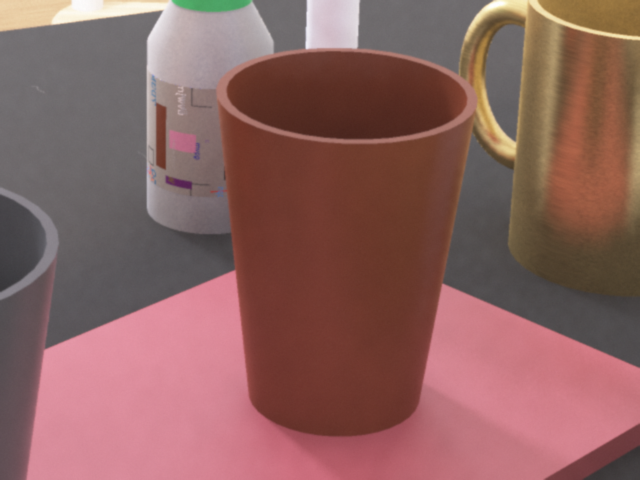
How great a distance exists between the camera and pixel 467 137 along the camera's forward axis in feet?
2.08

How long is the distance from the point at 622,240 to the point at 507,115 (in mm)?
172

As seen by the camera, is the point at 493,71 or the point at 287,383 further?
the point at 493,71

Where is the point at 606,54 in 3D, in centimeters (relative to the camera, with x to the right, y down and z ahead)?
(9.7, -6.3, 74.0)

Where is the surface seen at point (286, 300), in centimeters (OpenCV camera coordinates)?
(-1.0, 1.8, 64.2)

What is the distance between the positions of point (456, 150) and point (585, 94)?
0.431 ft

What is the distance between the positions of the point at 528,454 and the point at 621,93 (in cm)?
14.9

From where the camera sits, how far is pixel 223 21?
0.78m

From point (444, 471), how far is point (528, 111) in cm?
17.5

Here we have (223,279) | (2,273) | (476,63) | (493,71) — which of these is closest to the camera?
(2,273)

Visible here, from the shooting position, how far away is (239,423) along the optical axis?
2.192 ft

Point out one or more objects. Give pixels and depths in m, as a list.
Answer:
- cup [341,227]: 0.624 m

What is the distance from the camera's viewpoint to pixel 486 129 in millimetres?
830

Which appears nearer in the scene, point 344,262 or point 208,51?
point 344,262

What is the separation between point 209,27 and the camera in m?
0.78

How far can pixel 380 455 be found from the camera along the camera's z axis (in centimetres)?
65.4

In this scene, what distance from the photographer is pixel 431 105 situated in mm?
669

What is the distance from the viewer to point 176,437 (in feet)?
2.16
